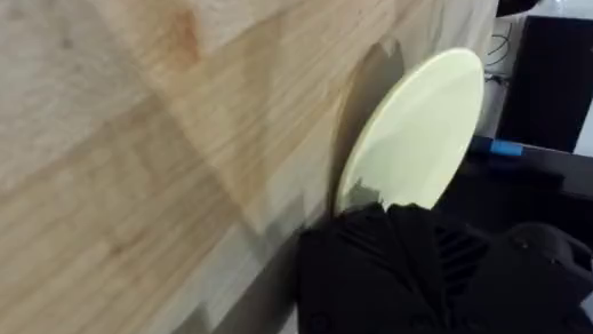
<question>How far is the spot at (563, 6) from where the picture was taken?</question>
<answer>198.4 centimetres.</answer>
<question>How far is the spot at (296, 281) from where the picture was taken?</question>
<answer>17.1 centimetres.</answer>
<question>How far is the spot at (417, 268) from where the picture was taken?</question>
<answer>15.6 centimetres.</answer>
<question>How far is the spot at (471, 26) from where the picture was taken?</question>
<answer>47.8 centimetres.</answer>
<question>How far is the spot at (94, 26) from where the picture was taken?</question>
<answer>6.5 centimetres.</answer>
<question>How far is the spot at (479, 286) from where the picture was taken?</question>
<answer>14.2 centimetres.</answer>
